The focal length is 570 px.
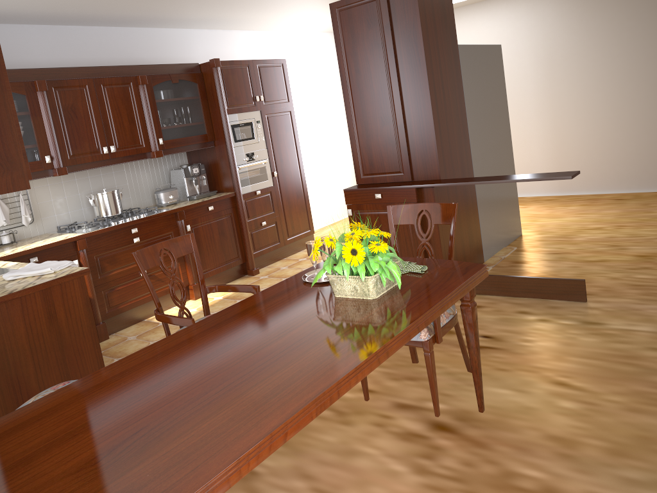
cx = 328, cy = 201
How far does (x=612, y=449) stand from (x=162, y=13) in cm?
444

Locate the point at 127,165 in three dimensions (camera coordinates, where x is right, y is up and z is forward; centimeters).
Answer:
(-181, 32, 510)

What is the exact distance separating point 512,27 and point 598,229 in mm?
2898

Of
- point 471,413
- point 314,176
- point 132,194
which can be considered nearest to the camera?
point 471,413

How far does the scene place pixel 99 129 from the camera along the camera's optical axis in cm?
441

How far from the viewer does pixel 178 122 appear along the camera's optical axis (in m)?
5.00

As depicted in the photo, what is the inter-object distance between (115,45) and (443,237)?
10.9 ft

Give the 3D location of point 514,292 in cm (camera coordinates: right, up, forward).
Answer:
(124, -61, 378)

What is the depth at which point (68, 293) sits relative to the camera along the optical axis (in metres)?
2.78

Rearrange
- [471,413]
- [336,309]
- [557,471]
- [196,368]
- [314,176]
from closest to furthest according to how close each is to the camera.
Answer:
[196,368] < [336,309] < [557,471] < [471,413] < [314,176]

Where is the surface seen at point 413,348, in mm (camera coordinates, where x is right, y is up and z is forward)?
(387, -672, 2579)

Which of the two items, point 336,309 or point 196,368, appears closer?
point 196,368

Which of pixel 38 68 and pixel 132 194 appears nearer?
pixel 38 68

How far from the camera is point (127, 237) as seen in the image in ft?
14.6

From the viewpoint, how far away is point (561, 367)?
277cm

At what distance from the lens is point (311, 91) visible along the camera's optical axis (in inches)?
283

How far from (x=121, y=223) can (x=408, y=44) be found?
8.29 feet

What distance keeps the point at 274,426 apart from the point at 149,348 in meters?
0.72

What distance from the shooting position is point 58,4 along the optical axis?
159 inches

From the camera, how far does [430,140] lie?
4060 millimetres

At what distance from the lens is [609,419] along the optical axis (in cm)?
230

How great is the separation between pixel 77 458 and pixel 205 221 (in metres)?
3.92

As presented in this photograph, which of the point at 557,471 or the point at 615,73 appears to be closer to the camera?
the point at 557,471
